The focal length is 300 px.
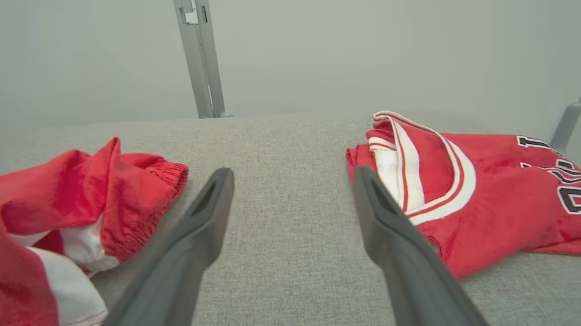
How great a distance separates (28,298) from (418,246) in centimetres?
20.0

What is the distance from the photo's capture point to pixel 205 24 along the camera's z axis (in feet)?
2.070

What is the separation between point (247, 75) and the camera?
27.60 inches

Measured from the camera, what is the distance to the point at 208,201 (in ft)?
0.305

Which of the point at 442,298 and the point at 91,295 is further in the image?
the point at 91,295

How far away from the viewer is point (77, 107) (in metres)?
0.696

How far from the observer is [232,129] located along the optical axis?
0.418 m

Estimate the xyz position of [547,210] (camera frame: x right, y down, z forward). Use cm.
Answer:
(20.6, 3.8, 24.2)

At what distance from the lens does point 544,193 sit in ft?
0.829

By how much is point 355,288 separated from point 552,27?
815mm

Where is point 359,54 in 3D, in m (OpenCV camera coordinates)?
(0.158, -0.249, 0.683)

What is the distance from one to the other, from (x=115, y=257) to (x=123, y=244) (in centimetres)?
1.4

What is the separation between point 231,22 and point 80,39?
0.331 m

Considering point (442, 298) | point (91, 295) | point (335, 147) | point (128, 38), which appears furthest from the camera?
point (128, 38)

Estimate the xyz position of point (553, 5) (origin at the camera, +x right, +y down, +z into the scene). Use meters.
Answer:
(0.581, -0.347, 0.638)

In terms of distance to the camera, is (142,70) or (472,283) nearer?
(472,283)

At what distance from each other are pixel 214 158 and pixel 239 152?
0.031m

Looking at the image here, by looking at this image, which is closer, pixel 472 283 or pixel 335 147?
pixel 472 283

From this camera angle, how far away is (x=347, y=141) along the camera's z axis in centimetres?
38.5

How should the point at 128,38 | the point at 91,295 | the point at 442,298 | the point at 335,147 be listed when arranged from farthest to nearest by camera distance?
the point at 128,38
the point at 335,147
the point at 91,295
the point at 442,298

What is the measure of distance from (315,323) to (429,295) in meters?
0.152

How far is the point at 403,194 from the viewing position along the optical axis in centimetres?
27.8

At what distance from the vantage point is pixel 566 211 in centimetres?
25.5
